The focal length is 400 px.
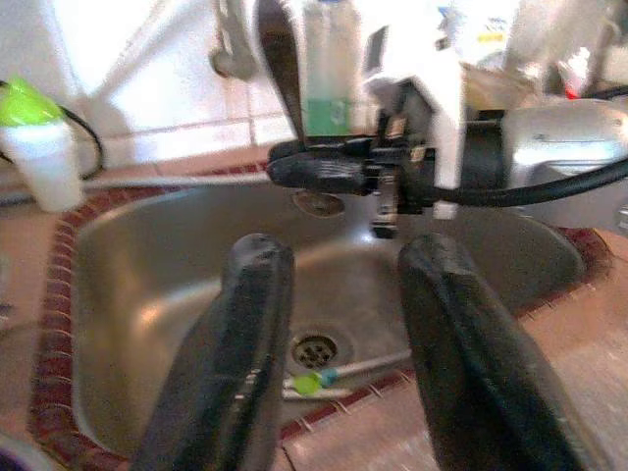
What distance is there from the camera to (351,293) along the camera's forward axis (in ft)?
1.70

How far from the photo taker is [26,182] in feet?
1.17

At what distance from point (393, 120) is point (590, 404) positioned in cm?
16.7

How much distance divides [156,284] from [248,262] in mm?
407

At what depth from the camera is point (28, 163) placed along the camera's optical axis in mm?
342

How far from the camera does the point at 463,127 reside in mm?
195

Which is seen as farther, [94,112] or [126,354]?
[94,112]

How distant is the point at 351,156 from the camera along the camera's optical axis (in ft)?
0.70

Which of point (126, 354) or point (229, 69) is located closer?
point (126, 354)

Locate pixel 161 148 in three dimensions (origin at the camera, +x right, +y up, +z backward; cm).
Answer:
(-19.2, 10.7, -49.0)

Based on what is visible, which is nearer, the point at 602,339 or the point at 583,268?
the point at 602,339

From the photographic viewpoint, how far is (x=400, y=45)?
166mm

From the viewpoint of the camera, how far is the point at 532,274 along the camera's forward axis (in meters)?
0.38

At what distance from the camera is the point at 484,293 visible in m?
0.07

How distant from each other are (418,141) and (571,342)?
0.14 metres

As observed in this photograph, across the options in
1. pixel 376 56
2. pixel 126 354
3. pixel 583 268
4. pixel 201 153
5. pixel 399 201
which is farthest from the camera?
pixel 201 153

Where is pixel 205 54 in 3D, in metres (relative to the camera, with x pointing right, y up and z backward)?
(-0.131, 0.216, -0.470)

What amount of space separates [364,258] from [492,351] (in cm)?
50.7

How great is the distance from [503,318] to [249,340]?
0.04 m

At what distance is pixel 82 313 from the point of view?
0.29 metres

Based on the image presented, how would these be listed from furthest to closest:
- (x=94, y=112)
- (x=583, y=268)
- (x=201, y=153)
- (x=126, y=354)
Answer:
(x=201, y=153) → (x=94, y=112) → (x=126, y=354) → (x=583, y=268)

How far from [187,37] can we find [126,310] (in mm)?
314

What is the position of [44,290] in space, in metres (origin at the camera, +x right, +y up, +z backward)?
(-0.189, -0.039, -0.274)
